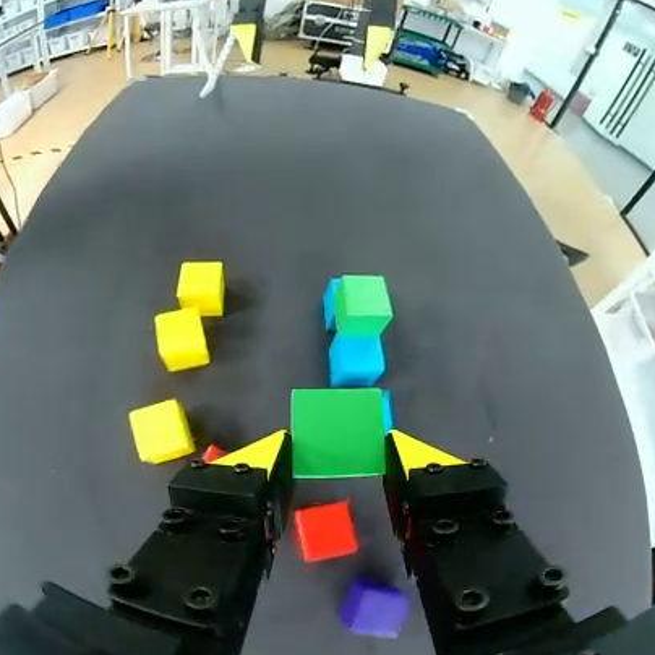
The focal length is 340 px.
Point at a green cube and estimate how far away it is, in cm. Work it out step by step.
Location: (338, 430)
Edge pixels: (291, 434), (388, 431)
Size in the image = √((388 − 291)² + (434 − 431)²) = 97 px
True size ≈ 3.3 cm
Depth = focal length × true size / size in the image = 340 × 3.3 / 97 = 11.6 cm
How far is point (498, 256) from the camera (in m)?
0.364
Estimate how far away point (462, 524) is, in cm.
7.0
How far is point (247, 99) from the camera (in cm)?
43.9
